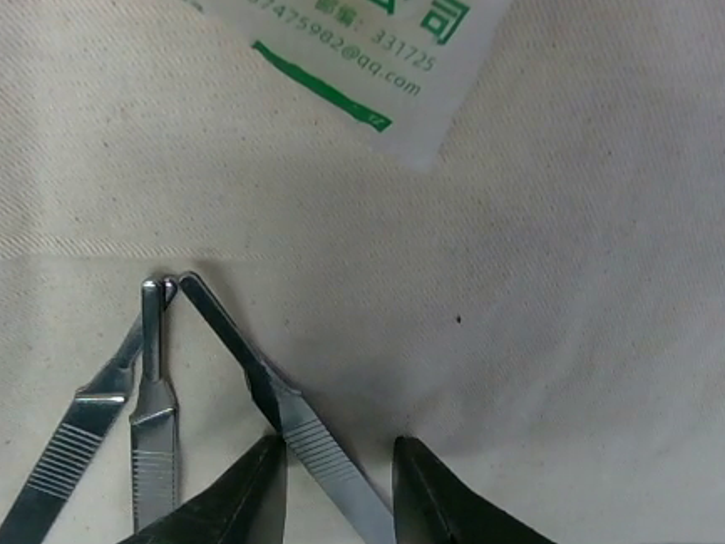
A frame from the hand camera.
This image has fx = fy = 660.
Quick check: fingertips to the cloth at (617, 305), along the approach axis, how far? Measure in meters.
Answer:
The along-axis distance from the fingertips to the cloth at (617, 305) works out to 0.006 meters.
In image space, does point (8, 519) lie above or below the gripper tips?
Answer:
In the picture, point (8, 519) is below the gripper tips.
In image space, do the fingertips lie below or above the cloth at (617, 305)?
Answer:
In the photo, the fingertips are below the cloth at (617, 305).
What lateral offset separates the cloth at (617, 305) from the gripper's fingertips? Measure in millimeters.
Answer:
To line the gripper up with the cloth at (617, 305), it needs to move 56 millimeters right.
